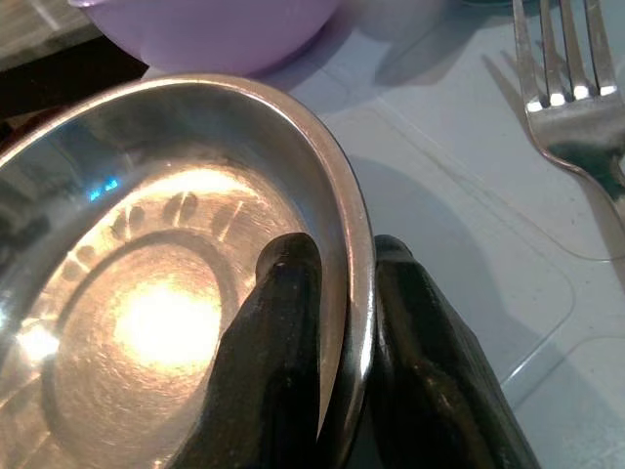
### Nearer to camera: the steel plate at x=165, y=322, or pixel x=445, y=86?
the steel plate at x=165, y=322

### Nearer to camera: pixel x=180, y=213, or pixel x=600, y=378?
pixel x=600, y=378

### Distance of pixel x=258, y=222 from the lens?
13 cm

### Distance, pixel x=445, y=86 to pixel x=600, y=378?
11 cm

### depth from camera for pixel x=8, y=247
14 cm

